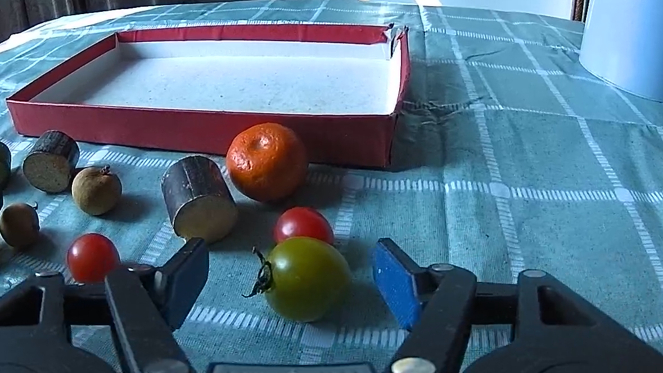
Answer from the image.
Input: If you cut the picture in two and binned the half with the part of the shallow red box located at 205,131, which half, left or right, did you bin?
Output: Left
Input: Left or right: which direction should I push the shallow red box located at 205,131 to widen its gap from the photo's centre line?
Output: Left
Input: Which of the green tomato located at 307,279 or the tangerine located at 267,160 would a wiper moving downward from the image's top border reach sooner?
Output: The tangerine
